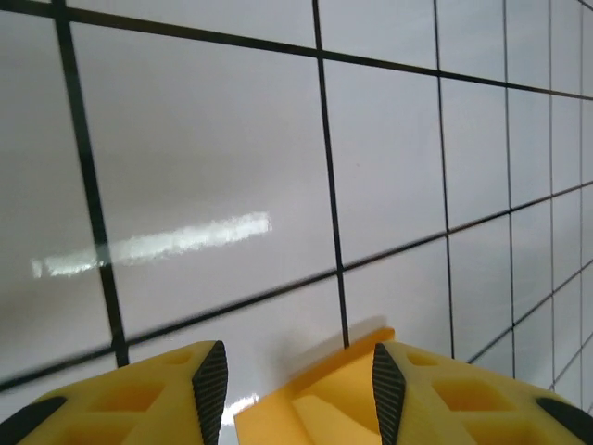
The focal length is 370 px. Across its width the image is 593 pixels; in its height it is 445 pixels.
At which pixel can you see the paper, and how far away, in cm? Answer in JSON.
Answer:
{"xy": [320, 413], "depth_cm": 17.0}

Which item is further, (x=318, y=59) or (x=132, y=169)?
(x=318, y=59)

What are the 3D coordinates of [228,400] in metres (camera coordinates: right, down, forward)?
(-0.026, 0.068, 0.141)

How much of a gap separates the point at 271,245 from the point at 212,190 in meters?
0.034

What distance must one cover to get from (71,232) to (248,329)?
0.073 meters

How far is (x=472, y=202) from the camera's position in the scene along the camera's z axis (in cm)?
25.6

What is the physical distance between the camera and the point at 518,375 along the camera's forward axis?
332 mm

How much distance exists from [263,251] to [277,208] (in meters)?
0.019

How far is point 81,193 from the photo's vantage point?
4.23 inches

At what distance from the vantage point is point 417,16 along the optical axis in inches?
8.19

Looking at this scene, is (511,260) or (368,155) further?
(511,260)

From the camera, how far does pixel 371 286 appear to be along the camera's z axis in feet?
0.627

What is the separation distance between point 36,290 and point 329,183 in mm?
118

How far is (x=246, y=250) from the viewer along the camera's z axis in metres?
0.144

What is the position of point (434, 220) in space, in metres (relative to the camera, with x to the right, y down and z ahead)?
(0.086, -0.003, 0.226)

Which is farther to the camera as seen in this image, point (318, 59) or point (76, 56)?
point (318, 59)

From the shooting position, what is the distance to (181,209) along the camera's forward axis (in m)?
0.127

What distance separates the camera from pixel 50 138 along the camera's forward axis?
10.2cm
